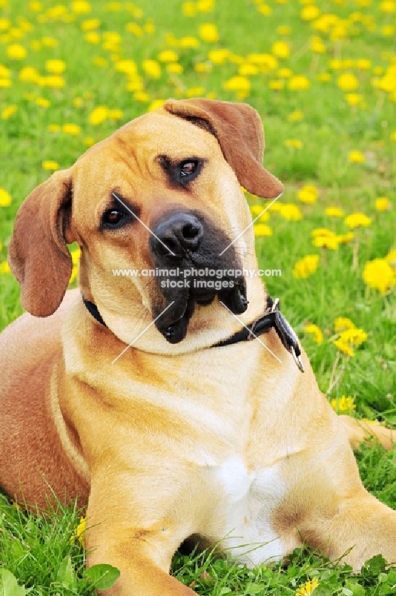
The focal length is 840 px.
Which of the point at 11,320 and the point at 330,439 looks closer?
the point at 330,439

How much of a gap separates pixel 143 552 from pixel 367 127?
5.08 meters

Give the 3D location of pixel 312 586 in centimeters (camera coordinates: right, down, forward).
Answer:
(37, 93, 273)

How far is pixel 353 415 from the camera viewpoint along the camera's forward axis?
384 cm

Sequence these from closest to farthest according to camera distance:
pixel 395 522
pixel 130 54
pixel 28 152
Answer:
pixel 395 522
pixel 28 152
pixel 130 54

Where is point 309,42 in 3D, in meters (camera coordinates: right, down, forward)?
(1.16, -2.66, 8.68)

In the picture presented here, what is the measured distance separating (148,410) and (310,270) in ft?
6.47

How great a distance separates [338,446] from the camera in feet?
10.2

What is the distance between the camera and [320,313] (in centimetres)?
447

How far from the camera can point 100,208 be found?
304 centimetres

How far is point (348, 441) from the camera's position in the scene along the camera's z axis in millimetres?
3391

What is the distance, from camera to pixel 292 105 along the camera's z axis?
7.34 meters

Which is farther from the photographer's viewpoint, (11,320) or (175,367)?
(11,320)

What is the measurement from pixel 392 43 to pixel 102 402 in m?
7.28

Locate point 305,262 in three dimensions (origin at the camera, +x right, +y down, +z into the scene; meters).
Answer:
(0.60, -0.20, 4.66)

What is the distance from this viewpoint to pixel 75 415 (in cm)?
310

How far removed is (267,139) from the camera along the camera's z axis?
6767mm

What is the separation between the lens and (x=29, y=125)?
6.62 meters

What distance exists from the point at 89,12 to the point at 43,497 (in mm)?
6915

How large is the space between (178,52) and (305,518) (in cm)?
595

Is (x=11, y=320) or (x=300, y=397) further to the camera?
(x=11, y=320)

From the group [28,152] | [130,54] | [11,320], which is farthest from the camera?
[130,54]

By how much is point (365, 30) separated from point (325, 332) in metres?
5.99
